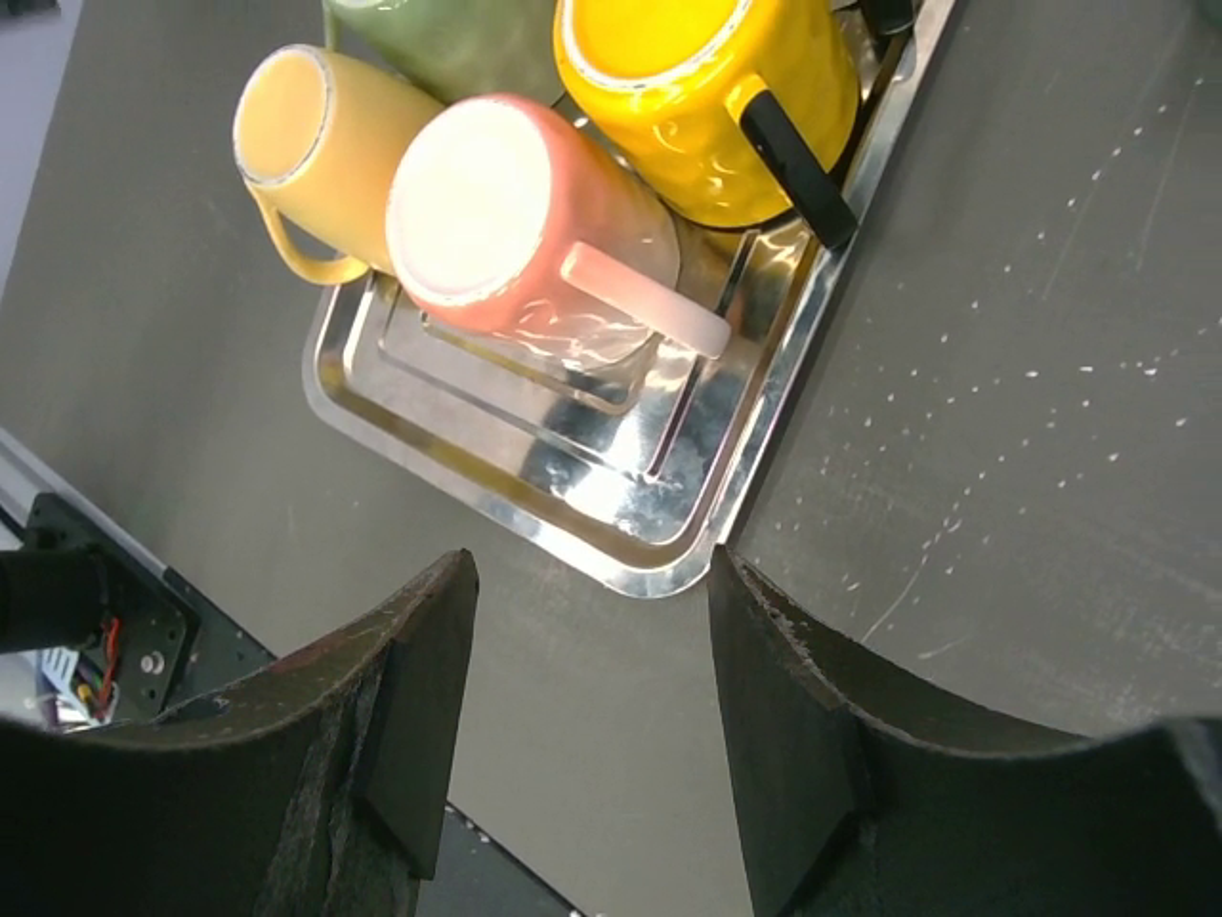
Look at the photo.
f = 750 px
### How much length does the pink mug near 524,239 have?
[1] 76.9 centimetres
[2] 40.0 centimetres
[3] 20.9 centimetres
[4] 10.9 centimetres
4

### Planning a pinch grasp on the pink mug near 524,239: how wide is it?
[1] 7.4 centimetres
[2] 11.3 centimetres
1

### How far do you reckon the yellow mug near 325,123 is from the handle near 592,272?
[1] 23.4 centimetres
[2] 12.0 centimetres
2

